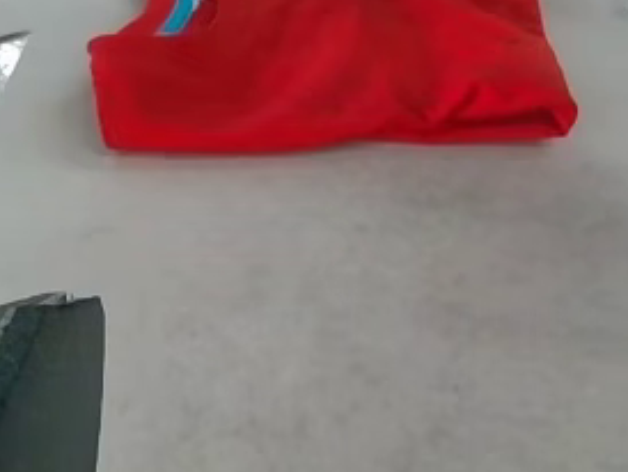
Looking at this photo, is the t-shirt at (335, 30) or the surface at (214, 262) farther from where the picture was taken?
The t-shirt at (335, 30)

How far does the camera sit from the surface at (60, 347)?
About 8.3 cm

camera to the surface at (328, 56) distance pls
About 37.6 cm

